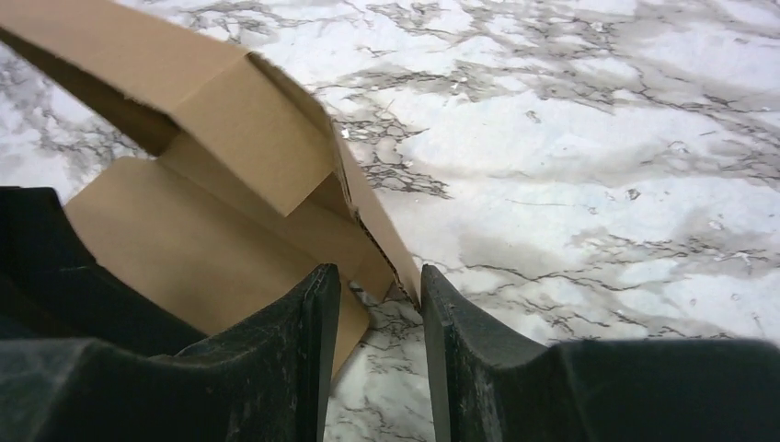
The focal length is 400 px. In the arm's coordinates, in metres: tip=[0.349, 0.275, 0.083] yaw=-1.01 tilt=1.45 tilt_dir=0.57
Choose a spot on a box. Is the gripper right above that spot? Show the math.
Box: pixel (210, 221)
Spot straight below the gripper: (403, 332)
Error right in the image: about -0.126 m
Error up in the image: about 0.080 m
Image right, in the arm's axes = (cos(yaw), sin(yaw)) = (cos(-1.01), sin(-1.01)) = (0.532, -0.847)
Image up, in the arm's axes = (-sin(yaw), cos(yaw)) = (0.847, 0.532)
Move = error right * image right + error up * image up = -0.126 * (0.532, -0.847) + 0.080 * (0.847, 0.532) = (0.001, 0.149) m
Target = tip + move = (0.349, 0.275) + (0.001, 0.149) = (0.350, 0.424) m
Length of the move = sqrt(0.001^2 + 0.149^2) = 0.149 m
Lined up (within 0.02 m)? 0.149 >= 0.02, so no
